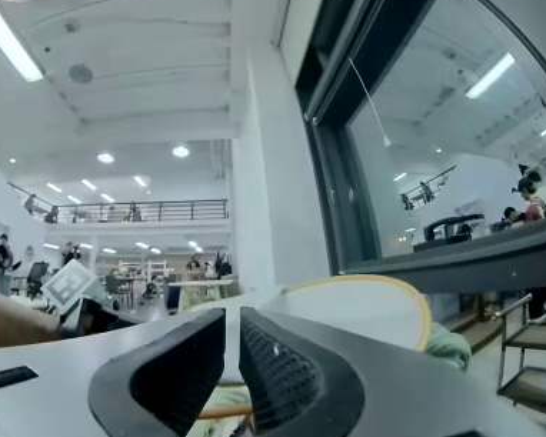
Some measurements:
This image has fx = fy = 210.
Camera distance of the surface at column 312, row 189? Depth: 40.3 in.
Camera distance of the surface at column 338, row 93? Depth: 33.9 in.
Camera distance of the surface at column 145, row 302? Depth: 154.3 in.
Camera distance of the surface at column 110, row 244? Depth: 138.2 in.
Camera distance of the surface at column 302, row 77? Depth: 43.7 in.
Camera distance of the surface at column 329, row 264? Depth: 37.2 in.
